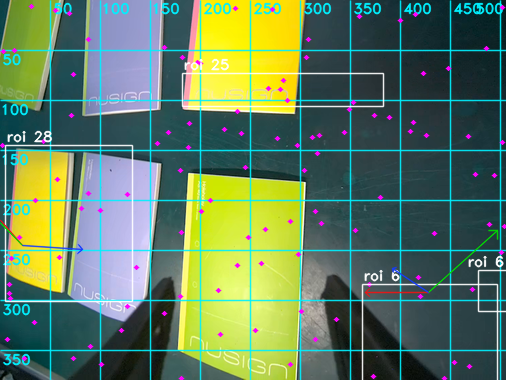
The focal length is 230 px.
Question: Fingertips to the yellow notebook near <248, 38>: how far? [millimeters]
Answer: 273

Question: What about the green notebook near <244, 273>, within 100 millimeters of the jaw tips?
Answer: no

